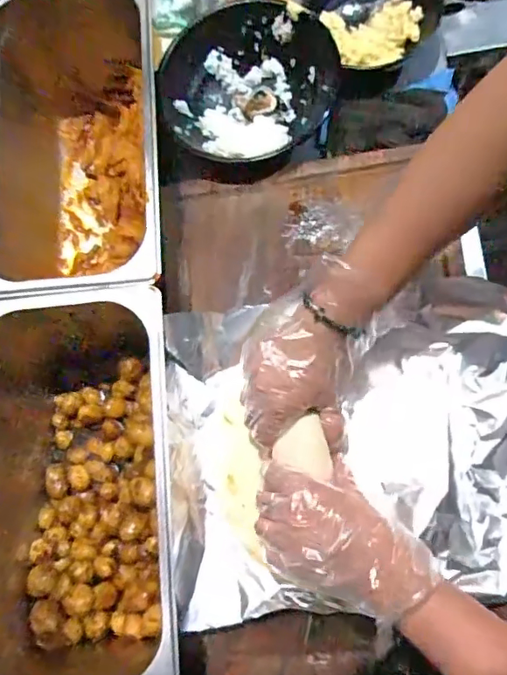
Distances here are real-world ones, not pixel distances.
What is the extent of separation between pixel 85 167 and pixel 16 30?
143mm

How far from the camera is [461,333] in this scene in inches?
18.75

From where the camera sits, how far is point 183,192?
1.844 ft

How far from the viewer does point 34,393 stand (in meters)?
0.53

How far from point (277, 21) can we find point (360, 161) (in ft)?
0.61

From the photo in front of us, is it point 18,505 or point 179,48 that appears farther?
point 179,48

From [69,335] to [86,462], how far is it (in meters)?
0.13

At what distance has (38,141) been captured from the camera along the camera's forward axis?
635 mm

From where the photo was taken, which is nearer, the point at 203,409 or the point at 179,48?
the point at 203,409

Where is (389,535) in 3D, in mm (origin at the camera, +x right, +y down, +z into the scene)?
(102, 149, 372)

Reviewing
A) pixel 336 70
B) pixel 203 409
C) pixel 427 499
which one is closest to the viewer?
pixel 427 499

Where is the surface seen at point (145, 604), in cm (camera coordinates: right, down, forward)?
(-9.6, 23.8, 43.6)

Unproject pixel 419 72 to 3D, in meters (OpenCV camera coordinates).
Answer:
(0.186, -0.295, 0.606)

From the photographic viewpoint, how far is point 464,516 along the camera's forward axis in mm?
444

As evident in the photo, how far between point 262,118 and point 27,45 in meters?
0.26

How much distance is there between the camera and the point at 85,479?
0.50 metres

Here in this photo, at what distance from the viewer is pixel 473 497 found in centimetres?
44.7

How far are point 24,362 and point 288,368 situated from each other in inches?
11.01

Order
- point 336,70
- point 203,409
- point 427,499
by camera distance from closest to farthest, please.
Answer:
point 427,499 → point 203,409 → point 336,70

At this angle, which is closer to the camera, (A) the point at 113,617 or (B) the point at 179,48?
(A) the point at 113,617

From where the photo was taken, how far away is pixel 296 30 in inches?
23.46

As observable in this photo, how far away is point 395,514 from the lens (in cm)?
44.3

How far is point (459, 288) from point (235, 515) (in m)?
0.30
